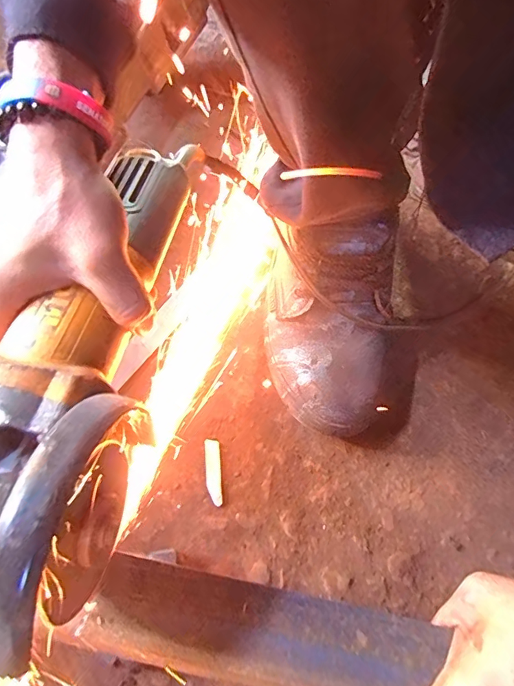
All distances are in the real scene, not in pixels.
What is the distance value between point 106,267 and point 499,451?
14.59 inches

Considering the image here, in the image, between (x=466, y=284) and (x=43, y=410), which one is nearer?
(x=43, y=410)

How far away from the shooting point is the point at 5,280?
223 mm

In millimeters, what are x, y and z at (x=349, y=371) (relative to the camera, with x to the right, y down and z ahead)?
(77, 24, 377)

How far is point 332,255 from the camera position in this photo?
1.214ft

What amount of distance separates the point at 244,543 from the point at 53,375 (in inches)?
9.00

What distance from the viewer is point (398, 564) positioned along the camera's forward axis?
355 mm

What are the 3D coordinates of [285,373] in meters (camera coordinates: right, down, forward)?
(0.025, 0.027, 0.392)

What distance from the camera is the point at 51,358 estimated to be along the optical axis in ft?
0.701

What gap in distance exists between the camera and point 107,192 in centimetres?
23.0

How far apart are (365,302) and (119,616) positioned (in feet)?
0.951

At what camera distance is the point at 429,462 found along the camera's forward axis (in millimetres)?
395

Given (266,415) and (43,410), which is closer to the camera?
(43,410)

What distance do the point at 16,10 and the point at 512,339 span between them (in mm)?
473

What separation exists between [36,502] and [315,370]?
26.2 centimetres

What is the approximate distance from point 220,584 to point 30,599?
10.0cm

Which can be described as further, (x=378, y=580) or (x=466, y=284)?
(x=466, y=284)

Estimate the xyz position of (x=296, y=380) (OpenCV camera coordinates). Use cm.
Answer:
(3.3, 3.2, 38.2)

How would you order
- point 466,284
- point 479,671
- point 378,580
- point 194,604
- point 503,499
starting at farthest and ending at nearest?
point 466,284 → point 503,499 → point 378,580 → point 194,604 → point 479,671

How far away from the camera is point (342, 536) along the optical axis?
36.4 cm

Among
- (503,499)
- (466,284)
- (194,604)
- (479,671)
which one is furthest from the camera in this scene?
(466,284)

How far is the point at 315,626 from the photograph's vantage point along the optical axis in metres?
0.208

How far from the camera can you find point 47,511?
0.146m
